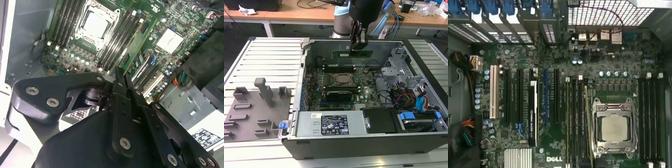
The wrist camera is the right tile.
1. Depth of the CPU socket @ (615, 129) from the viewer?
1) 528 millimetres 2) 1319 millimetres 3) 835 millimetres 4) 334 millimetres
4) 334 millimetres
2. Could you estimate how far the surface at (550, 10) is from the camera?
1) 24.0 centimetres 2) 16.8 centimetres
1) 24.0 centimetres
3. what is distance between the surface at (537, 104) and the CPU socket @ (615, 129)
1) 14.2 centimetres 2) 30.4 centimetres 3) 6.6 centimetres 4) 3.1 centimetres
1) 14.2 centimetres
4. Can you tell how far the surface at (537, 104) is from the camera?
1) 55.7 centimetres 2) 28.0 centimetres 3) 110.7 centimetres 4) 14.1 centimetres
2) 28.0 centimetres
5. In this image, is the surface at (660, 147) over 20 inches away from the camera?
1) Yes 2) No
2) No
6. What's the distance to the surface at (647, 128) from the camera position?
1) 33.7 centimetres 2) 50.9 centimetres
1) 33.7 centimetres
